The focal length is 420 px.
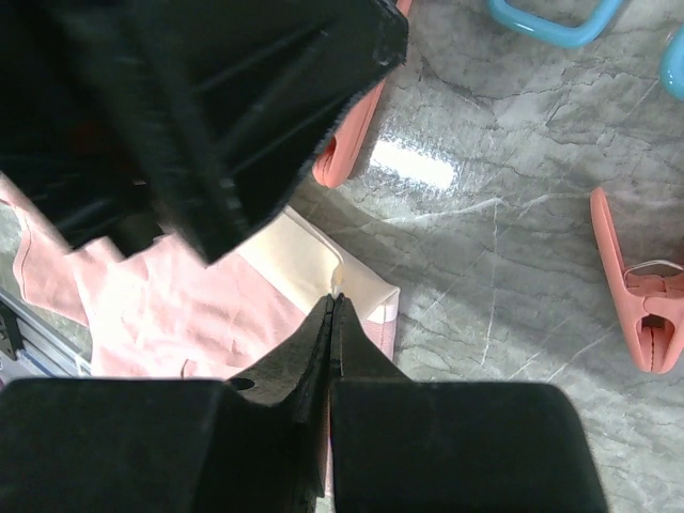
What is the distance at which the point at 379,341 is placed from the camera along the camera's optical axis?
18.5 centimetres

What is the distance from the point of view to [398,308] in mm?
179

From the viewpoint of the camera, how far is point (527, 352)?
15.7 centimetres

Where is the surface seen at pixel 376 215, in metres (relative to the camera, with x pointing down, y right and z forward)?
(-0.015, 0.011, 0.167)

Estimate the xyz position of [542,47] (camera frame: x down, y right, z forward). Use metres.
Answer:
(-0.059, 0.055, 0.119)

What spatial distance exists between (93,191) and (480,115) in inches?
4.38

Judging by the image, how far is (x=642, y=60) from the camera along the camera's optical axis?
109 millimetres

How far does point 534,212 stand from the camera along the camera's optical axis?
5.40 inches

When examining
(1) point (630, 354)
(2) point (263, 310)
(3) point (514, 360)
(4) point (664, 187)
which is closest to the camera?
(4) point (664, 187)

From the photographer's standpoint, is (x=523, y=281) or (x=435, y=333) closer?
(x=523, y=281)

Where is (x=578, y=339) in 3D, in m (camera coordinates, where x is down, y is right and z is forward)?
(0.030, 0.080, 0.145)

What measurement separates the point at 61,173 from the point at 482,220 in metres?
0.122

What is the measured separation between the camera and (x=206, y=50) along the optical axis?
7.3 cm

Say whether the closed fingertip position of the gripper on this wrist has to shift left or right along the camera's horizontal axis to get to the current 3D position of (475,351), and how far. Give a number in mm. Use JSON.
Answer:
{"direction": "right", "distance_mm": 55}

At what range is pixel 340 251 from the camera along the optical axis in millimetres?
171

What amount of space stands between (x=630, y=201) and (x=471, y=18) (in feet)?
0.235

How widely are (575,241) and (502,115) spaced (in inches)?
1.82

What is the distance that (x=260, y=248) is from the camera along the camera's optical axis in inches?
7.15

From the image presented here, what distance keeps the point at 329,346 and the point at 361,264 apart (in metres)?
0.078

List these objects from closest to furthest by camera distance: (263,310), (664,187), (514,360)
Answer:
(664,187) < (514,360) < (263,310)

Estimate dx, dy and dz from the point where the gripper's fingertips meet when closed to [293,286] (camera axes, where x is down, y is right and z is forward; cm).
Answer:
(-0.5, -1.8, 2.6)

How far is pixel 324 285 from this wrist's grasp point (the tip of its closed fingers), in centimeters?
1.9

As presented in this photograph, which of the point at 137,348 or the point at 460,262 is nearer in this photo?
the point at 460,262

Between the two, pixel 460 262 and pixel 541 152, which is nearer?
pixel 541 152

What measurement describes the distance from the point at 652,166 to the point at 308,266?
119 mm

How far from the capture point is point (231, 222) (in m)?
0.081

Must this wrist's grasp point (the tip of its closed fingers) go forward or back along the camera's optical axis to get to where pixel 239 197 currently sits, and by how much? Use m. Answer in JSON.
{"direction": "back", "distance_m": 0.062}
